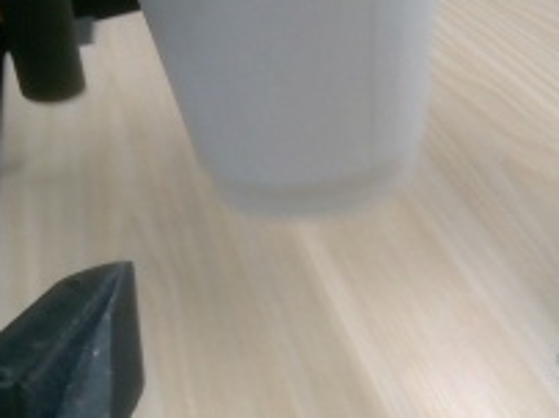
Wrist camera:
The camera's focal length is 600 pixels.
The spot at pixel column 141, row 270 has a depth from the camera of 10.3 in.
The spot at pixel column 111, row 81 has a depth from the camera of 15.3 in.
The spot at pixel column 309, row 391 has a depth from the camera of 8.1 in.
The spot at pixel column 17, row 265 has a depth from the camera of 10.8 in.
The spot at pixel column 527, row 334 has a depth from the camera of 8.2 in.
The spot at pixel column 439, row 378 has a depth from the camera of 7.9 in.
